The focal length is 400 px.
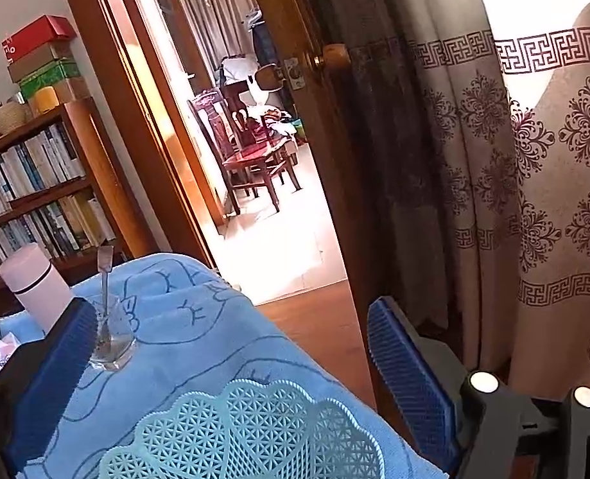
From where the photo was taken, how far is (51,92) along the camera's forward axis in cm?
104.8

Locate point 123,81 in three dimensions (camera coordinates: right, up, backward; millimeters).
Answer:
(-609, 568, -1249)

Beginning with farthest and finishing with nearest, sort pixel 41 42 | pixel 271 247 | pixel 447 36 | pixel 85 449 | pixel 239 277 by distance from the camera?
pixel 271 247
pixel 239 277
pixel 41 42
pixel 447 36
pixel 85 449

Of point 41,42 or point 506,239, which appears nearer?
point 506,239

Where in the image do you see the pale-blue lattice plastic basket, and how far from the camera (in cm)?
(233, 470), 26.7 cm

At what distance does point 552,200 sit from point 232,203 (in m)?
2.618

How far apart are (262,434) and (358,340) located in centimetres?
120.0

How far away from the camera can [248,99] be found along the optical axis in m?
2.981

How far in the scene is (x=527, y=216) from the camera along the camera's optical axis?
550 mm

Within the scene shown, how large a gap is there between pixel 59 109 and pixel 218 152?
6.176 ft

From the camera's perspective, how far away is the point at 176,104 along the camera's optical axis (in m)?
2.274

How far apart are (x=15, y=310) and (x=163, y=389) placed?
4.981ft

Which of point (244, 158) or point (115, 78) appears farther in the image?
point (244, 158)

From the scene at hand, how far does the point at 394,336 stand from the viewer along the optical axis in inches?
4.03

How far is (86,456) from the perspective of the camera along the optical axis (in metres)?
0.303

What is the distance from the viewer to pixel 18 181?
1196 mm

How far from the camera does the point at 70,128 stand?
106.5 centimetres

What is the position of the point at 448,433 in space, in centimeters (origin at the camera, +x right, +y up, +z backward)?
(3.3, -4.0, -7.1)
